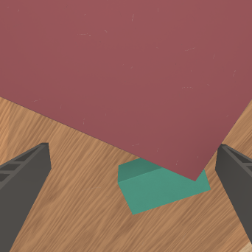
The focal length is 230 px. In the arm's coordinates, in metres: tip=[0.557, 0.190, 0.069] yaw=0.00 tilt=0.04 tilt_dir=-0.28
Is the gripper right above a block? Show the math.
Block: at (155, 185)
Where the gripper would land: (130, 116)
Gap right in the picture ≈ 0.021 m
Gap up in the picture ≈ -0.052 m
Picture right, in the arm's axes = (cos(yaw), sin(yaw)) = (cos(0.00), sin(0.00)) = (1.000, 0.000)
Picture up, in the arm's axes = (-sin(yaw), cos(yaw)) = (0.000, 1.000)
Move = gap right * picture right + gap up * picture up = 0.021 * (1.000, 0.000) + (-0.052) * (0.000, 1.000) = (0.021, -0.052) m
New position = tip + move = (0.557, 0.190) + (0.021, -0.052) = (0.578, 0.138) m
Length of the move = sqrt(0.021^2 + (-0.052)^2) = 0.056 m
Lined up (within 0.02 m)? 0.056 >= 0.02, so no
